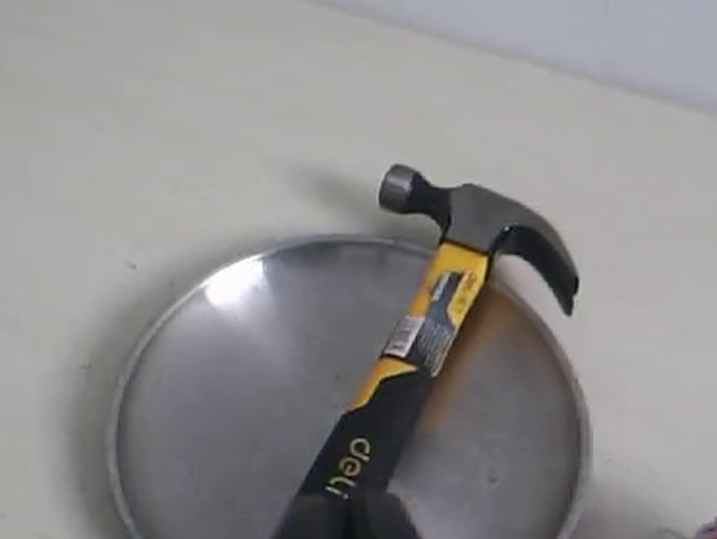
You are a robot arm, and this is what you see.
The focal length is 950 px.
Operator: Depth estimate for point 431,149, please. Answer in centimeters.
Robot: ~52.3cm
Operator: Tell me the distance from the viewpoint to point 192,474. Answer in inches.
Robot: ~15.3in
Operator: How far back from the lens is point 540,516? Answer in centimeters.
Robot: ~37.5cm
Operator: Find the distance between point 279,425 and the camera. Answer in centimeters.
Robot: ~40.9cm
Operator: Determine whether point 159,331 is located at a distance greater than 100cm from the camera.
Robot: no
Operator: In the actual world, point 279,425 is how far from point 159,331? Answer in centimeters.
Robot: ~6.9cm
